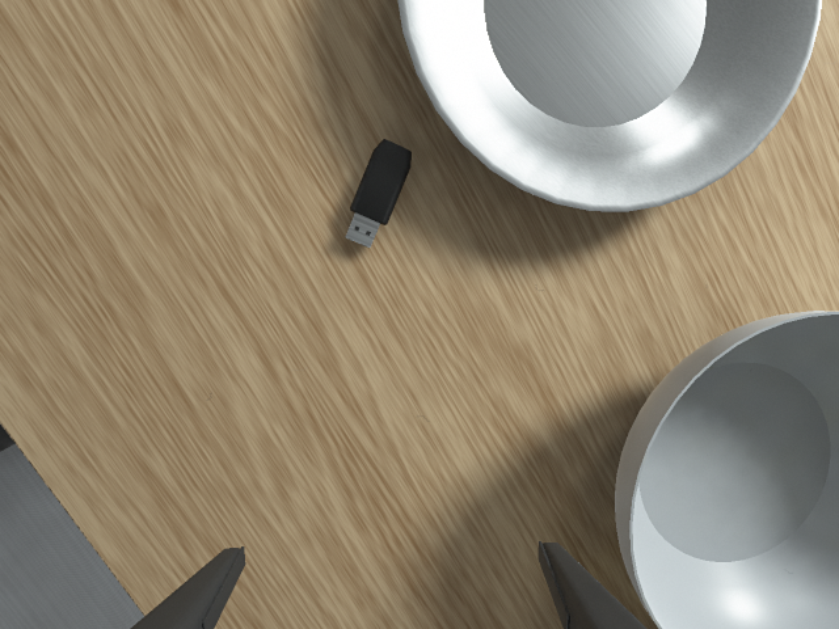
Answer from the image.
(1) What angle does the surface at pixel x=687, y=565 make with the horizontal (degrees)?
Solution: Approx. 37 deg
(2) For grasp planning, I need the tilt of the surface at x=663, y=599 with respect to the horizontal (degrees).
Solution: Approx. 56 deg
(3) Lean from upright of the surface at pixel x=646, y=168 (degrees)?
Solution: Approx. 59 deg
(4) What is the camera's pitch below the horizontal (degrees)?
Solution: Approx. 81 deg
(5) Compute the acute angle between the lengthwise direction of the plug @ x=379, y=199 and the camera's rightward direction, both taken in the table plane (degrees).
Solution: Approx. 67 deg
